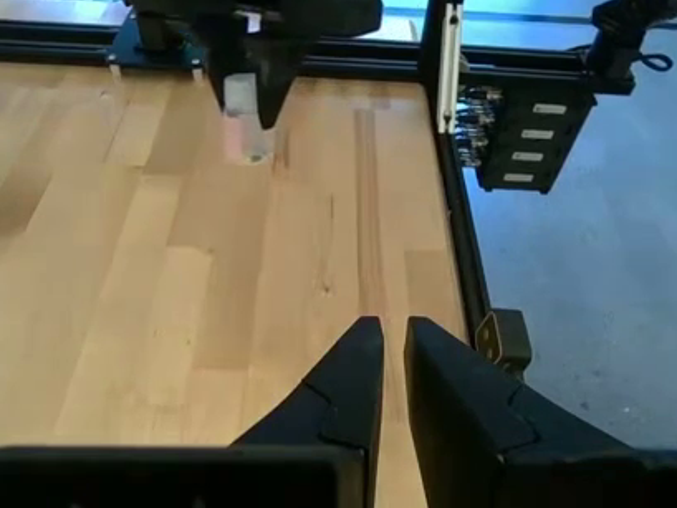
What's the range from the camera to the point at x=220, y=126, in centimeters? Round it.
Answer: 65 cm.
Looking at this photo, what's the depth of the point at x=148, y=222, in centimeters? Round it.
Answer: 55 cm.
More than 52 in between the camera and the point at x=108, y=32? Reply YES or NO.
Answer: NO.
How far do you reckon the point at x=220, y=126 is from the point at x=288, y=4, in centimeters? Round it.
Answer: 36 cm.
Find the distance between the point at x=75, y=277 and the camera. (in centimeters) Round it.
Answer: 50 cm.
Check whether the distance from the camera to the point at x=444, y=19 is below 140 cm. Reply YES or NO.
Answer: YES.
